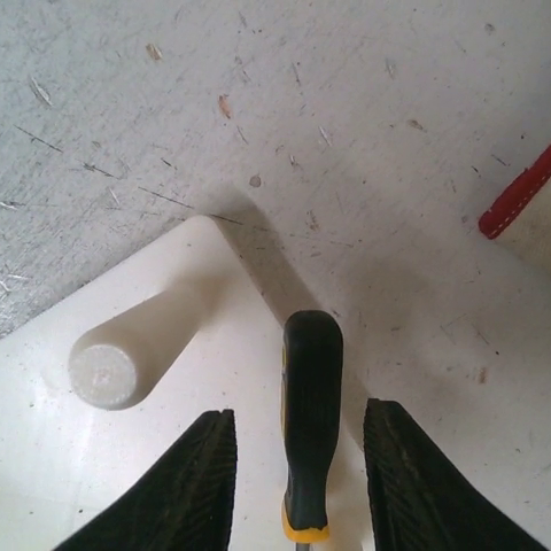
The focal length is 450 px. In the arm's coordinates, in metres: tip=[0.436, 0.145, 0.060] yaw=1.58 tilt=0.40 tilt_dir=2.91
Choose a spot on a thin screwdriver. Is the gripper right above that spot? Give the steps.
Thin screwdriver: at (311, 333)
Going straight down, the gripper lands at: (289, 404)
Error right in the image ≈ 0.006 m
Error up in the image ≈ 0.017 m
Image right, in the arm's axes = (cos(yaw), sin(yaw)) = (cos(1.58), sin(1.58)) = (-0.009, 1.000)
Image up, in the arm's axes = (-sin(yaw), cos(yaw)) = (-1.000, -0.009)
Move = error right * image right + error up * image up = 0.006 * (-0.009, 1.000) + 0.017 * (-1.000, -0.009) = (-0.017, 0.006) m
New position = tip + move = (0.436, 0.145) + (-0.017, 0.006) = (0.419, 0.151) m
Length of the move = sqrt((-0.017)^2 + 0.006^2) = 0.018 m
Lined up (within 0.02 m)? 0.018 < 0.02, so yes
